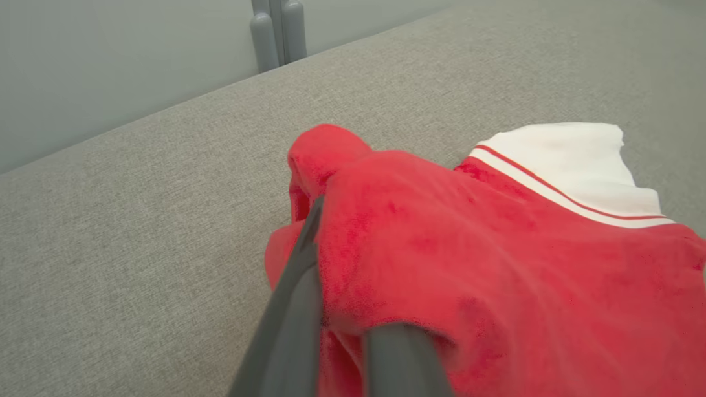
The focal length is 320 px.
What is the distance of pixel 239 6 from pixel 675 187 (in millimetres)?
582

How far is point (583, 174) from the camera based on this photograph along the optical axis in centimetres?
25.4

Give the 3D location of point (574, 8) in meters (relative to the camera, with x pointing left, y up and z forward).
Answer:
(-0.284, 0.243, 0.403)

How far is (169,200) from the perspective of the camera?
0.706 ft

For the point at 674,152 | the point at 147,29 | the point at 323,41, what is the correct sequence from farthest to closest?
the point at 323,41
the point at 147,29
the point at 674,152

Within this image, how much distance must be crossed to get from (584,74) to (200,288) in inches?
15.84

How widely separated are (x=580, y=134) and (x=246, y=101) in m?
0.282

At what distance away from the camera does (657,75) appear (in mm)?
348

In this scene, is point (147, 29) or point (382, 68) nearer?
point (382, 68)

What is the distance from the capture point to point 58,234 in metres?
0.196

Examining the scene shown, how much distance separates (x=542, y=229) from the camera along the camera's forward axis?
21.0cm

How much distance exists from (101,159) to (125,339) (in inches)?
5.67

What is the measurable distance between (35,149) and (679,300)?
753 mm

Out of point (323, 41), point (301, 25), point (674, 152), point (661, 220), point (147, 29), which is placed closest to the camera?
point (661, 220)

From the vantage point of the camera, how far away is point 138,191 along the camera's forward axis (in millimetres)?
217

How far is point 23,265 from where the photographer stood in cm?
18.4

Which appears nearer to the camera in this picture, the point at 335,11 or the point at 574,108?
the point at 574,108

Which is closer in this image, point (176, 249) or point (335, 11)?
point (176, 249)

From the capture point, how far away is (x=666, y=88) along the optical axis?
1.109ft

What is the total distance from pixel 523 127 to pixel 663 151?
14.7 centimetres

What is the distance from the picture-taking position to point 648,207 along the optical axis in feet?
0.799

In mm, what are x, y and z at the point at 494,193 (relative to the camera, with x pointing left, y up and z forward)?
(-92, 3, 211)

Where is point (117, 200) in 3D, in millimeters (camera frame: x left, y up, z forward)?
(168, -2, 211)
